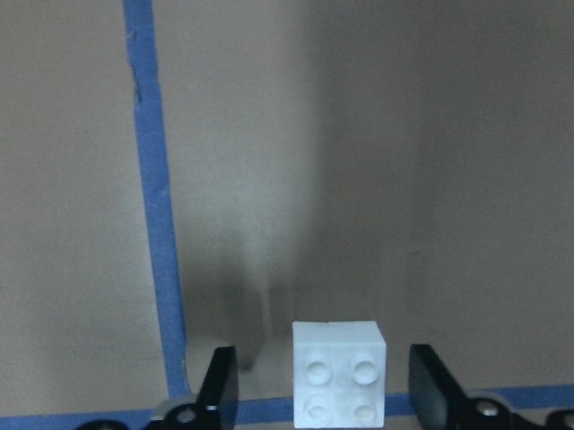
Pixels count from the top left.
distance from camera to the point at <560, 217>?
16 cm
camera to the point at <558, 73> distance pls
15 cm
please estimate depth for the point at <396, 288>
16 cm
